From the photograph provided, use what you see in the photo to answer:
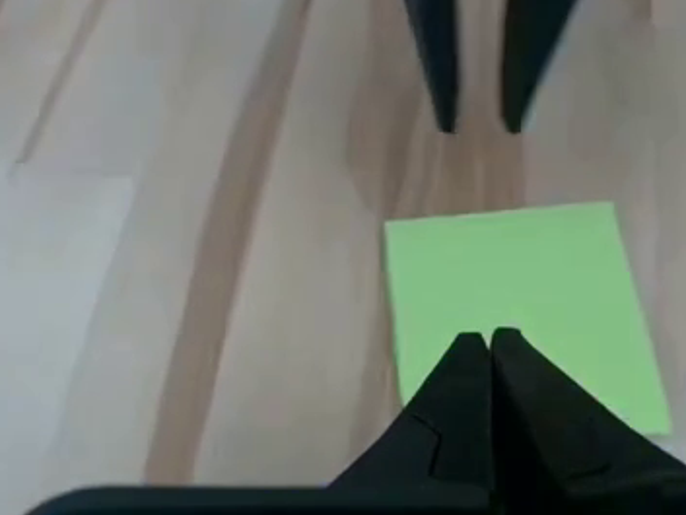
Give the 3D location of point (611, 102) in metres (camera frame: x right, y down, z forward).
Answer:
(0.100, -0.058, 0.225)

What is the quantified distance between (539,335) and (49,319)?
6.10 inches

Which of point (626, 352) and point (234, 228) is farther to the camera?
point (234, 228)

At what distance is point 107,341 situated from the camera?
208 millimetres

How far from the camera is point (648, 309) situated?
0.193 meters

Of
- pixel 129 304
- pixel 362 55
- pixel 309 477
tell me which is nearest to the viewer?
pixel 309 477

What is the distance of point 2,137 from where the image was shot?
0.245 metres

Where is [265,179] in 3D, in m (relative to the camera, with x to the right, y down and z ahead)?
(-0.026, -0.027, 0.226)

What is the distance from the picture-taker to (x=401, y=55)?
0.793ft

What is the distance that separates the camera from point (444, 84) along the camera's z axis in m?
0.168

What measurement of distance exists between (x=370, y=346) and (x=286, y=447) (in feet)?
0.126

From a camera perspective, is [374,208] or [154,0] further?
[154,0]

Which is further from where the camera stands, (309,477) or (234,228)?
(234,228)

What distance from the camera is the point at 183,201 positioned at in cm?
22.6

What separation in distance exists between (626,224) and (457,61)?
0.088 meters

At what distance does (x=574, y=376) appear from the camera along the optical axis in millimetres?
184

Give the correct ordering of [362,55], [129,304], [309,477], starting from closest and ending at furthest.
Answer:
1. [309,477]
2. [129,304]
3. [362,55]

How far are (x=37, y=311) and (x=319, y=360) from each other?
0.305 ft

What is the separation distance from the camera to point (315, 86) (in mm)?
240

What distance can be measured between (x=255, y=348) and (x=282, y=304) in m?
0.016

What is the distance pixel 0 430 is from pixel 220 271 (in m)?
0.078

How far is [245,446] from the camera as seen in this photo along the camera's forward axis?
190mm

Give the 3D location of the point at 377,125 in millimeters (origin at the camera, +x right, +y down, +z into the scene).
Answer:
(13, -48, 230)
